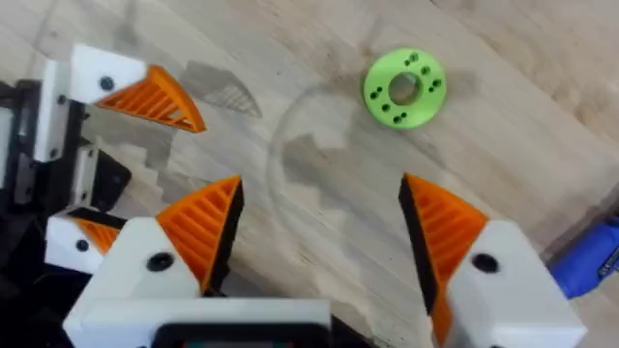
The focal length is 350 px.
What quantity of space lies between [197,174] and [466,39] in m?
0.357

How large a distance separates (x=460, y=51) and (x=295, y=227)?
28.7cm

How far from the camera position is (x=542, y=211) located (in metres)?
0.431

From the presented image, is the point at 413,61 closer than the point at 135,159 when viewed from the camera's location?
Yes

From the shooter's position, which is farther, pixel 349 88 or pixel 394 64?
pixel 349 88

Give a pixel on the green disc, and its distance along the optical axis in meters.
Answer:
[404,89], 0.409 meters

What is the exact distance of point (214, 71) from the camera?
0.420 m

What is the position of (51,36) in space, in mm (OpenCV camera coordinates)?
(-314, -159, 424)

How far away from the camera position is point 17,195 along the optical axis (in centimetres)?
25.4

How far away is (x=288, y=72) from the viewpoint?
41.5 cm

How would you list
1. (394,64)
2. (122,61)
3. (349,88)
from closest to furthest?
(122,61)
(394,64)
(349,88)

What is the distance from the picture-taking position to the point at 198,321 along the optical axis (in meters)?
0.100

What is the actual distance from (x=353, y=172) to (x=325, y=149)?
45mm

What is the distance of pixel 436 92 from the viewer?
1.278 ft

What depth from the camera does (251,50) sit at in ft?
1.354

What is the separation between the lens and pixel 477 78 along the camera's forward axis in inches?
15.87

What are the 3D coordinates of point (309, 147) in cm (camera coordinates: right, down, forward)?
(-0.5, -2.6, 43.3)

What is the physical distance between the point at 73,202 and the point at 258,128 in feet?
0.675
